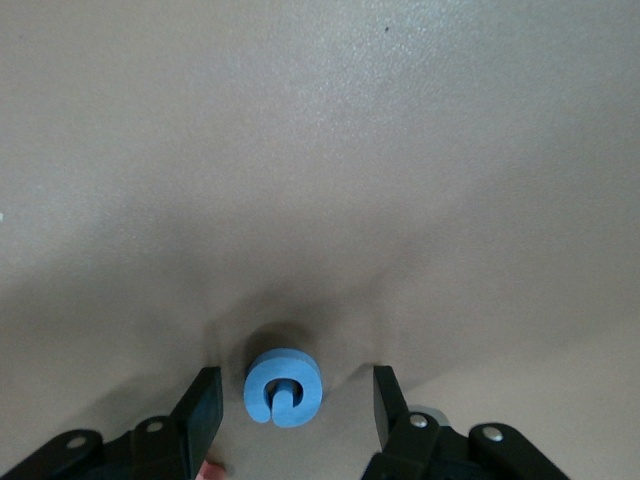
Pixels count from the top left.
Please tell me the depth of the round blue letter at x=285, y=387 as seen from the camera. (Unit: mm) It's about 153 millimeters away.
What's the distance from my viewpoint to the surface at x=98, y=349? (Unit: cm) Estimated at 15.4 centimeters.
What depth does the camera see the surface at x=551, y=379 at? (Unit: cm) Somewhere near 16.4 centimeters.
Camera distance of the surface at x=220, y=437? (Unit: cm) 16.4 centimeters or so.
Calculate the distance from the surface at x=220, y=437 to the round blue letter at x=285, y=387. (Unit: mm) I get 40 millimeters.
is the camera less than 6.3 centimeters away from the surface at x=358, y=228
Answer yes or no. no
